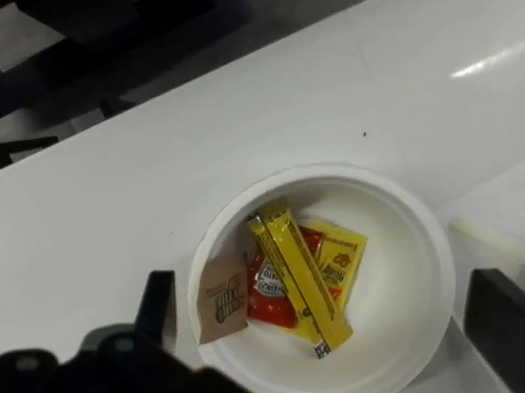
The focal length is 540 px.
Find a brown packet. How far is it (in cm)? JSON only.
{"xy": [223, 285], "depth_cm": 31.8}
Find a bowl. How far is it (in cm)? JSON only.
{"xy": [398, 310], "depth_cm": 34.7}
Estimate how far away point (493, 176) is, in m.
0.36
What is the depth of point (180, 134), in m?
0.35
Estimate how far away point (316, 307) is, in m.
0.34
